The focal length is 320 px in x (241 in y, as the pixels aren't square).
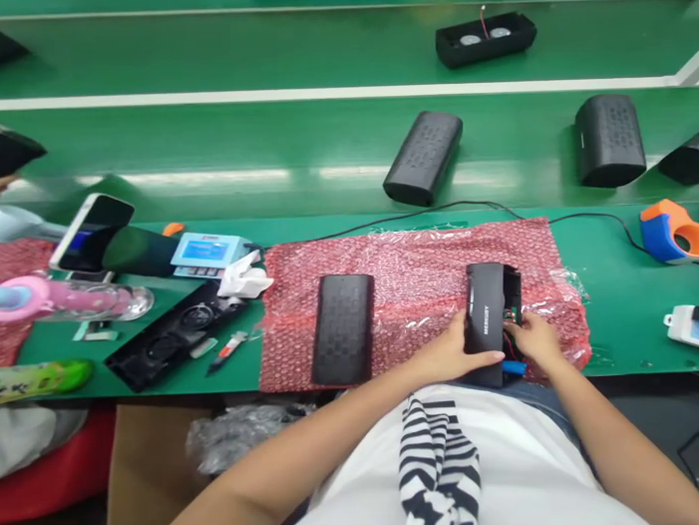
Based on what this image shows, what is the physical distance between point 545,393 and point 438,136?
0.585 meters

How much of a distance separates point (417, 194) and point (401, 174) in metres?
0.053

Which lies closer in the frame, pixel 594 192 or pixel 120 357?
pixel 594 192

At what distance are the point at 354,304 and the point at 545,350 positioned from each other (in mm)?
313

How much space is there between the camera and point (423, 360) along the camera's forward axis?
0.391 metres

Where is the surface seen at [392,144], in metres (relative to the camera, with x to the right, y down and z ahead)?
(0.090, -0.339, 0.660)

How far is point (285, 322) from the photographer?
0.608 metres

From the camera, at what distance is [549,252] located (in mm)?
508

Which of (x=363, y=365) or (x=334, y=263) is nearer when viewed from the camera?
(x=363, y=365)

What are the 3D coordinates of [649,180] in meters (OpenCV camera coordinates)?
(0.610, -0.225, 0.498)

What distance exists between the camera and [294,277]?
2.071 ft

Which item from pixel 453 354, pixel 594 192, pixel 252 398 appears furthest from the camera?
pixel 252 398

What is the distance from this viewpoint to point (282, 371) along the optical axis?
596mm

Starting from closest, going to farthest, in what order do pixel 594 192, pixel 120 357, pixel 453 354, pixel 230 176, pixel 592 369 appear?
1. pixel 453 354
2. pixel 592 369
3. pixel 594 192
4. pixel 120 357
5. pixel 230 176

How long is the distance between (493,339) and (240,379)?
16.98 inches

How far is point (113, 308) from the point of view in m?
0.657

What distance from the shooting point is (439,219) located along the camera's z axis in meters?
0.593

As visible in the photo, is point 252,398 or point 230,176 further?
point 252,398

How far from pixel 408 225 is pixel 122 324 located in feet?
1.885

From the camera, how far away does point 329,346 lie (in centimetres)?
55.0

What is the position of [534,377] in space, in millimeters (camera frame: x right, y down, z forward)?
(291, 246, 462)

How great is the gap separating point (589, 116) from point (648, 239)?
0.338m

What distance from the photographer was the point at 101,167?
2.883ft
